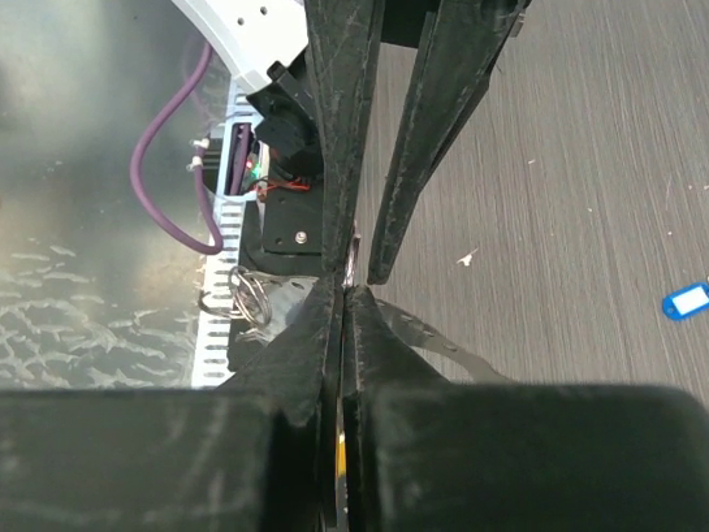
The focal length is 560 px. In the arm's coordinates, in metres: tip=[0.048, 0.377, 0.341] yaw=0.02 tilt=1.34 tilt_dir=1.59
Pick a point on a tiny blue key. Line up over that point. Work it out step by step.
Tiny blue key: at (688, 301)
Spot straight below the gripper: (343, 434)
Offset right in the picture ≈ 0.294 m
Offset up in the picture ≈ 0.104 m
Picture right, in the arm's axes = (cos(yaw), sin(yaw)) = (cos(0.02), sin(0.02)) = (1.000, 0.020)
Picture up, in the arm's axes = (-sin(yaw), cos(yaw)) = (-0.020, 1.000)
Move = offset right × picture right + offset up × picture up = 0.294 × (1.000, 0.020) + 0.104 × (-0.020, 1.000) = (0.292, 0.110) m
Goal = tip + move = (0.048, 0.377) + (0.292, 0.110) = (0.340, 0.487) m
Length of the move = √(0.292² + 0.110²) = 0.312 m
Lined up before moving (within 0.02 m)? 0.312 ≥ 0.02, so no
